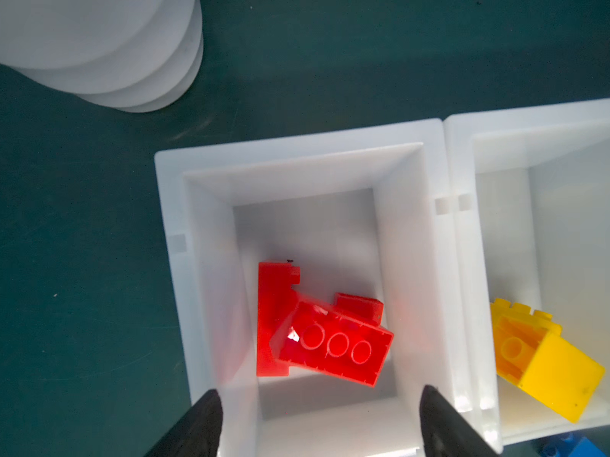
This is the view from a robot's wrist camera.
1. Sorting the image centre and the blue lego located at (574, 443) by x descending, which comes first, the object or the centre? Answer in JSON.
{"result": "the object"}
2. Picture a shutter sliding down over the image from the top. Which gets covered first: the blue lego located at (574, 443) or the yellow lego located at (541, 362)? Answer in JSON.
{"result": "the yellow lego"}
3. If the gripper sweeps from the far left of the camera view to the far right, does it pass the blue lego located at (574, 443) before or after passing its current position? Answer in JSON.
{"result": "after"}
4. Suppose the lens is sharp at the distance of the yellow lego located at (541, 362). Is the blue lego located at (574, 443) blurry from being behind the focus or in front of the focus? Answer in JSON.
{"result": "behind the focus"}
